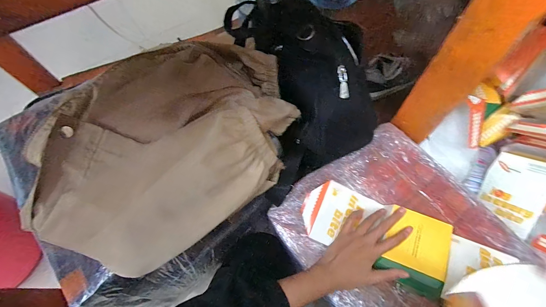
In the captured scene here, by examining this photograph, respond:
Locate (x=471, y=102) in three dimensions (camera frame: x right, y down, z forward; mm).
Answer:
(389, -100, 517)

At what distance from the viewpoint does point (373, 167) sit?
0.514 metres

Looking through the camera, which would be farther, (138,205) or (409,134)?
(409,134)

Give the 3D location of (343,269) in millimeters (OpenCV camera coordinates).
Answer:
(110, 179, 408)

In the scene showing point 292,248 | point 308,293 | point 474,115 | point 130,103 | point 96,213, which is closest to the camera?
point 96,213

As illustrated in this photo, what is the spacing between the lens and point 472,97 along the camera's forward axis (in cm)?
52.0

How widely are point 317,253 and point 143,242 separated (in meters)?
0.277

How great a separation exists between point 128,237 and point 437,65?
0.522 m

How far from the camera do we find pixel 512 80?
1.622 ft

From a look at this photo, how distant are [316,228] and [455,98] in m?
0.320

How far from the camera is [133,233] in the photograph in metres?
0.329

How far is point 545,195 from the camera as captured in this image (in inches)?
19.40

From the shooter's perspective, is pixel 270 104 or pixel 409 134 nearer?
pixel 270 104

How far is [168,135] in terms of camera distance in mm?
328

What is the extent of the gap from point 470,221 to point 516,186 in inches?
6.39

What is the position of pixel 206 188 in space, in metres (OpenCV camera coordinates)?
(-0.082, 0.043, 0.330)

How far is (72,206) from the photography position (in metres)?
0.302

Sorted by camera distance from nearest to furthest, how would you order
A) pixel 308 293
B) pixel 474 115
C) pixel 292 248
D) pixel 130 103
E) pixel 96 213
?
pixel 96 213
pixel 130 103
pixel 308 293
pixel 292 248
pixel 474 115

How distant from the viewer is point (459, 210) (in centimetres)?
47.2

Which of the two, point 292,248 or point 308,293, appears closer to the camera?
point 308,293

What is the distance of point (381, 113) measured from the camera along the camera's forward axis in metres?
0.851

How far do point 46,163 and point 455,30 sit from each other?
1.845 ft

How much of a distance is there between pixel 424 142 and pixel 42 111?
78.5 centimetres
